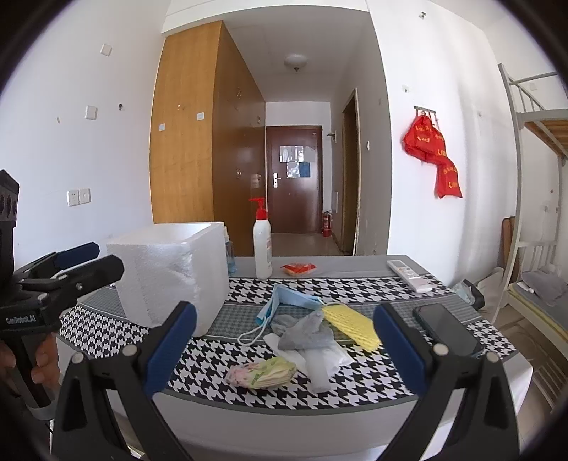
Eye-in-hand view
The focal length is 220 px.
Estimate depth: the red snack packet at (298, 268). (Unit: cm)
54.8 cm
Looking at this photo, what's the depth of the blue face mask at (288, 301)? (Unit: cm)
41.5 cm
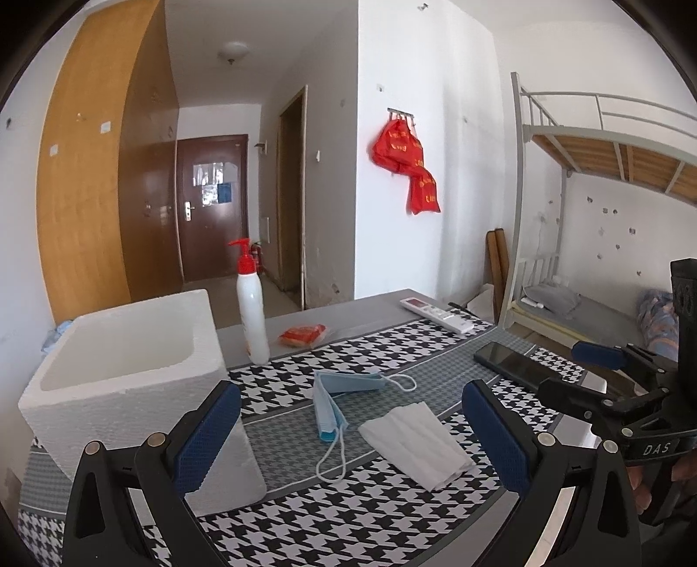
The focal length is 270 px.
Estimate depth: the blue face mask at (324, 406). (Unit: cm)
29.4 cm
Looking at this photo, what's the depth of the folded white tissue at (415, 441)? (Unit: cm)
26.4 cm
